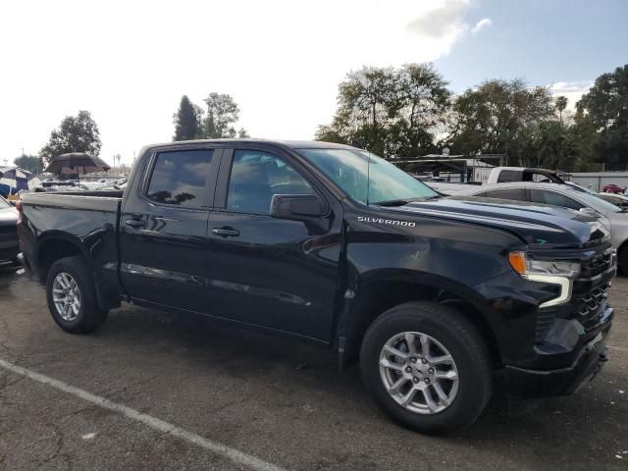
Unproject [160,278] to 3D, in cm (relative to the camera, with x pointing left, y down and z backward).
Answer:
(127, 35, -418)

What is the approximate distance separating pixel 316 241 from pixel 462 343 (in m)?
1.11

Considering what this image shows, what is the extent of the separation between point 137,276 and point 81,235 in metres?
0.84

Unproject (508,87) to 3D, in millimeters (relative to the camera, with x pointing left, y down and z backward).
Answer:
(-17469, -13245, -45438)

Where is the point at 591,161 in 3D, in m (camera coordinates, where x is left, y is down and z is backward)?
(-29.38, -7.85, -53.69)

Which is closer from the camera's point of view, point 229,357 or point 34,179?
point 229,357

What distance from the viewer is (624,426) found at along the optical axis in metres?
3.16

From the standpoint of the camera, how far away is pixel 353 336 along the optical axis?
3311mm

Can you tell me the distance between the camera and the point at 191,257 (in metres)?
3.93

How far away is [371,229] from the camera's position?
3.16 m

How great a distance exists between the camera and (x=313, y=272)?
3344 millimetres

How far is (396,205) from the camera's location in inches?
135

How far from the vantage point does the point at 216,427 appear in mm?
3156

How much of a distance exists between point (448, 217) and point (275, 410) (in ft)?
5.59

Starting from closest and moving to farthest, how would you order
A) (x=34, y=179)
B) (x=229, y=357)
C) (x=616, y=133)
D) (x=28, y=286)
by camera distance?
(x=229, y=357) < (x=28, y=286) < (x=34, y=179) < (x=616, y=133)

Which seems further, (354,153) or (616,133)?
(616,133)

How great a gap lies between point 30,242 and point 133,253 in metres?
1.66

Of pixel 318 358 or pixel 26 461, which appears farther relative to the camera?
pixel 318 358

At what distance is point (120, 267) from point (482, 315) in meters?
3.12

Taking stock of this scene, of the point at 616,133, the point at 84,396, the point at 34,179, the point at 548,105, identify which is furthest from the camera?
the point at 616,133

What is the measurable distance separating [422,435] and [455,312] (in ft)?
2.58

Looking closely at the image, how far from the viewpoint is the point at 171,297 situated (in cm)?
416

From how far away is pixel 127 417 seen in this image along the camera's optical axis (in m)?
3.29
